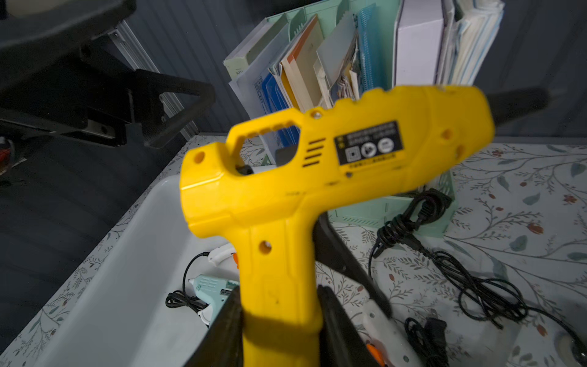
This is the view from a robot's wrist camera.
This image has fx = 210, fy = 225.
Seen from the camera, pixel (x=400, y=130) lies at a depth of 6.5 centimetres.
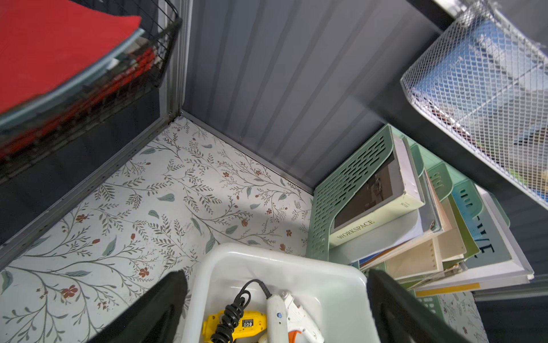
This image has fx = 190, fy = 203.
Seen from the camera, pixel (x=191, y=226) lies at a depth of 39.6 centimetres.
